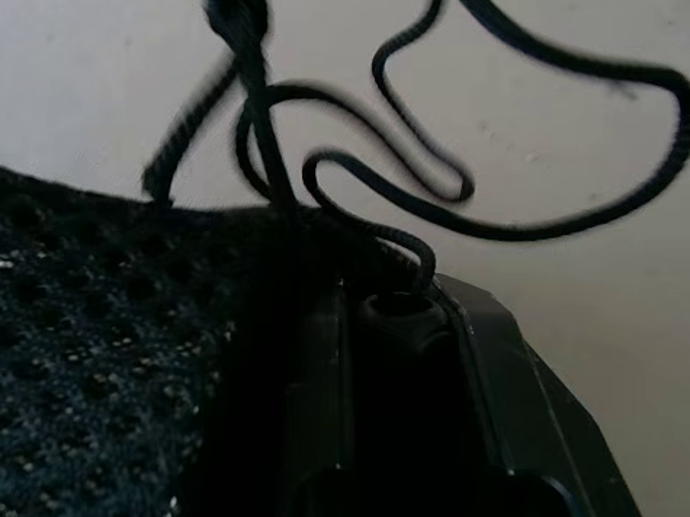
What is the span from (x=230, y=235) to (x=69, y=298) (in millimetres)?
21

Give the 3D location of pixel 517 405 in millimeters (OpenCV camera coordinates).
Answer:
(18, 16, 62)

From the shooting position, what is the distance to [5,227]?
0.236 feet

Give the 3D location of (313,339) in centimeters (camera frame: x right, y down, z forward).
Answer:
(-0.4, 1.0, 7.3)

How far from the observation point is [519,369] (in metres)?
0.067

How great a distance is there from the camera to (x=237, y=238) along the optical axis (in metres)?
0.072

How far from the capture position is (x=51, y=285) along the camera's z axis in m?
0.070

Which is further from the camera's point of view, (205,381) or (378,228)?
(378,228)

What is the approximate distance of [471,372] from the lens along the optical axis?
65 mm

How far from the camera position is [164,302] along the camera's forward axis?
0.068m

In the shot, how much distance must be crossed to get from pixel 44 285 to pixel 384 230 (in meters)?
0.048

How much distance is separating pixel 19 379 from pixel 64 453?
0.011 meters

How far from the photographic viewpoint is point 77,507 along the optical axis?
6.2 cm

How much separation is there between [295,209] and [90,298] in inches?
1.19

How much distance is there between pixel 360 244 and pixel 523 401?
34mm

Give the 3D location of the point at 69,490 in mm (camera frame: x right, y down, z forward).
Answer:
(-31, 26, 63)

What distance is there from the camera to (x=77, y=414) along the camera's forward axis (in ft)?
0.213

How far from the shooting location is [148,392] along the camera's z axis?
0.211ft

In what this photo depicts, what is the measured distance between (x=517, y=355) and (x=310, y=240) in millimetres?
33

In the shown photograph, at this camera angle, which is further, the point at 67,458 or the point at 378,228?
the point at 378,228
